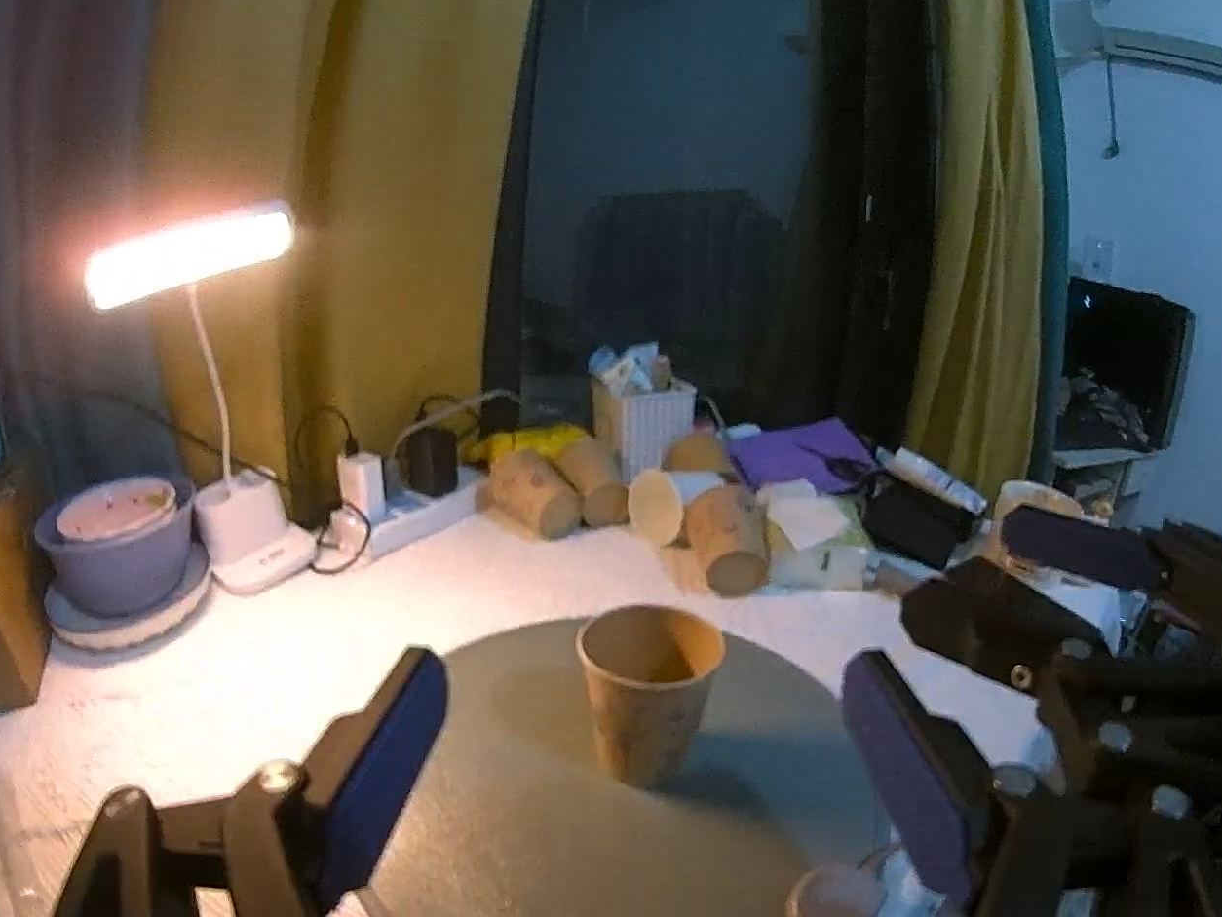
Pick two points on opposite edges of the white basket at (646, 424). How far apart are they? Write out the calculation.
Physical span: about 11.1 cm
Edges: (596, 430), (690, 431)
Span in pixels = sqrt((690 - 596)^2 + (431 - 430)^2) = 94 px
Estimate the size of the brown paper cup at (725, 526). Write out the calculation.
Physical span: about 9.5 cm
Edges: (710, 491), (754, 590)
Span in pixels = sqrt((754 - 710)^2 + (590 - 491)^2) = 108 px
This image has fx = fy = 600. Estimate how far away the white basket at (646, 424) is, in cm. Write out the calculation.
Distance = focal length * physical span / span in pixels = 600 * 11.1 / 94 = 70.9 cm
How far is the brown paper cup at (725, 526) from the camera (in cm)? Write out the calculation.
Distance = focal length * physical span / span in pixels = 600 * 9.5 / 108 = 52.8 cm
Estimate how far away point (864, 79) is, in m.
0.967
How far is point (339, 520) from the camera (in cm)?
52.8
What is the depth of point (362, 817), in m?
0.074
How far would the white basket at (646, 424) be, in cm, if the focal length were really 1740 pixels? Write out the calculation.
Distance = focal length * physical span / span in pixels = 1740 * 11.1 / 94 = 205.5 cm
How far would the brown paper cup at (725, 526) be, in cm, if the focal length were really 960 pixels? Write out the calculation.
Distance = focal length * physical span / span in pixels = 960 * 9.5 / 108 = 84.4 cm
